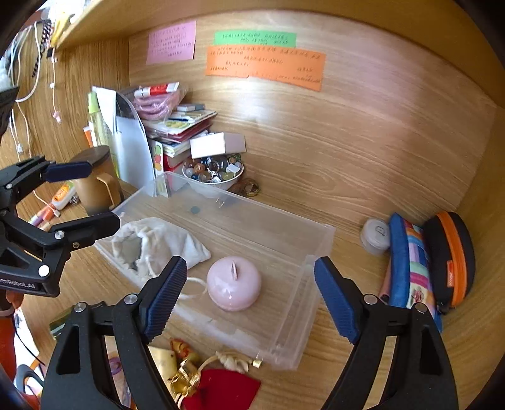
For the pink dome-shaped bank versus the lidded brown mug, closer to the camera is the pink dome-shaped bank.
The depth of the white drawstring pouch at [164, 240] is 198 mm.
The physical width of the pink dome-shaped bank comes out to 59 mm.
In camera coordinates, the blue pouch at [410, 262] has a depth of 192 mm.
